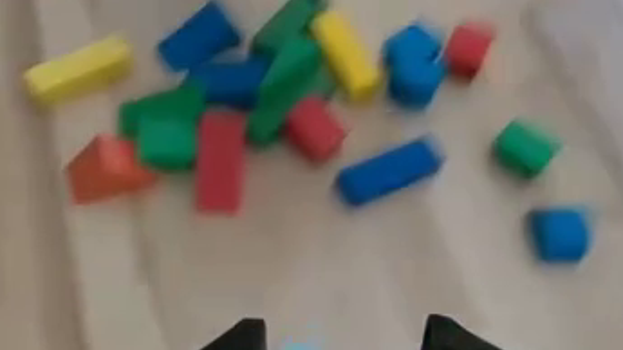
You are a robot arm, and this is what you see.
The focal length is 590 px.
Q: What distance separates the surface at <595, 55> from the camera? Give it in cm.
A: Somewhere near 49.2 cm.
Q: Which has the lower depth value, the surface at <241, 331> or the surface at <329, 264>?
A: Looks like the surface at <241, 331>.
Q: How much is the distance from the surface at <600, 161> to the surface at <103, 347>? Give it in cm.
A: It's about 36.6 cm.
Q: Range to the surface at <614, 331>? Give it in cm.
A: Maybe 36.5 cm.
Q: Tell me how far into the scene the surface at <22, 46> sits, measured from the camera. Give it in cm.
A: Depth: 45.1 cm.
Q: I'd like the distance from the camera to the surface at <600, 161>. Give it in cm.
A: 43.6 cm.
